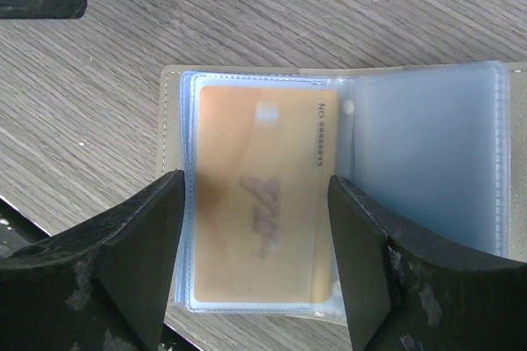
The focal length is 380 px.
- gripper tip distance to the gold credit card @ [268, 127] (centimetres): 2
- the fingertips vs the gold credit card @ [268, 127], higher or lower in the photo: lower
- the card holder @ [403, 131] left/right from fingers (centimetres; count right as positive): 5
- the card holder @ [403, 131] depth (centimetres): 12
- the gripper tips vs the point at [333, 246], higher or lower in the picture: higher
